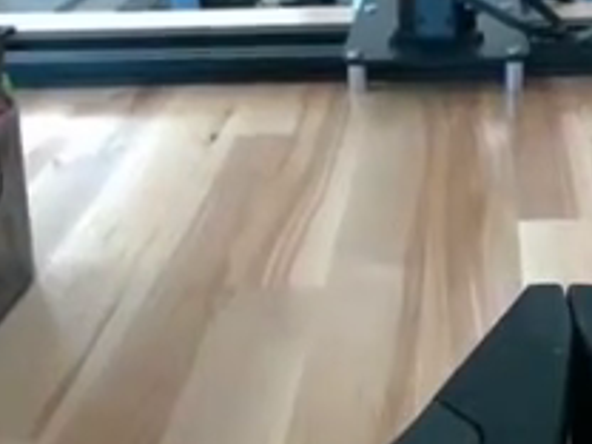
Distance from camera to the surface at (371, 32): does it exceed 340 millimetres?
Yep
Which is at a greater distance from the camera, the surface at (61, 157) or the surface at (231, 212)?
The surface at (61, 157)
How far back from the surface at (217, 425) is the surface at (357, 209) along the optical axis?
135 millimetres
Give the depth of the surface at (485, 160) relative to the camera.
516 millimetres
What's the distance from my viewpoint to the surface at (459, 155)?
527 millimetres
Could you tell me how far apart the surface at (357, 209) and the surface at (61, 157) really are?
195 millimetres
